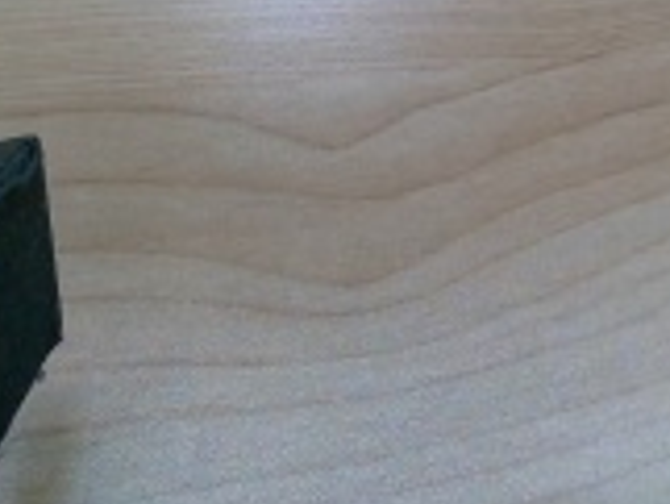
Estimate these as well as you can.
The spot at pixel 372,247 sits 13.3 cm from the camera.
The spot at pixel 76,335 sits 11.9 cm from the camera.
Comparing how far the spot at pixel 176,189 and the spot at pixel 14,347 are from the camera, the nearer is the spot at pixel 14,347.
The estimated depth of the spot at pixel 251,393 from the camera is 11.8 cm.
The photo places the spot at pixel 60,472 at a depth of 10.9 cm.
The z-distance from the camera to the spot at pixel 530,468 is 11.8 cm.
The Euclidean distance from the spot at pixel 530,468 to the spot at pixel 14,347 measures 6.6 cm.
